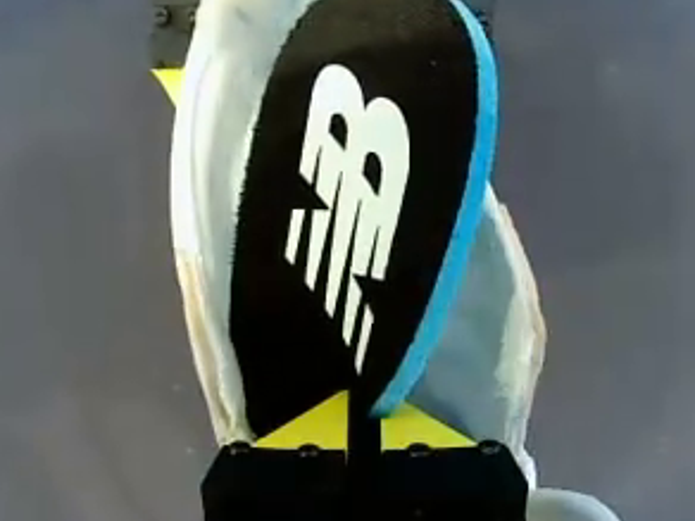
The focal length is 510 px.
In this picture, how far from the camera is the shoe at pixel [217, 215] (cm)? roughly 12.3 centimeters
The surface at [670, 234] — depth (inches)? roughly 8.4 inches
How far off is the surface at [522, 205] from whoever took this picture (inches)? roughly 8.4 inches
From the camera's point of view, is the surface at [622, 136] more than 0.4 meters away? no
